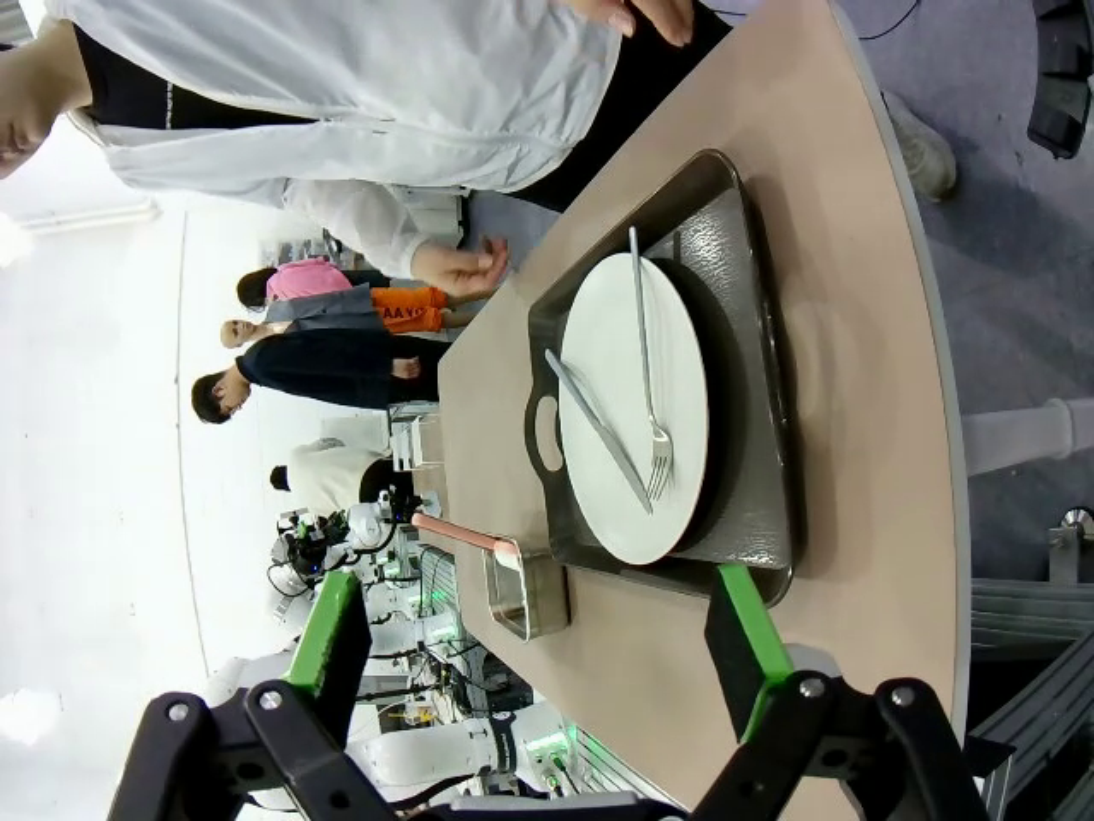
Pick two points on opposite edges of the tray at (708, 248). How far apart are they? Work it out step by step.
Real size ≈ 30.0 cm
Opposite edges: (637, 207), (675, 589)
Size in the image = √((675 − 637)² + (589 − 207)²) = 384 px
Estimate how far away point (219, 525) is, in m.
4.44
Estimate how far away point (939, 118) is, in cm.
94.7
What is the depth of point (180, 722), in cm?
8.5
